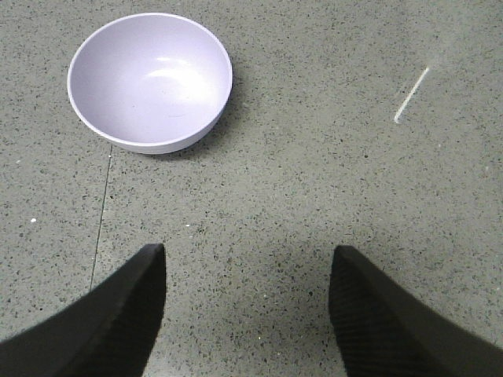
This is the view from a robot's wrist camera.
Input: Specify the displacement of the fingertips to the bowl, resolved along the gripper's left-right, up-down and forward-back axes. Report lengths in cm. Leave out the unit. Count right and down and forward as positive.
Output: -9.1, -2.7, +28.2
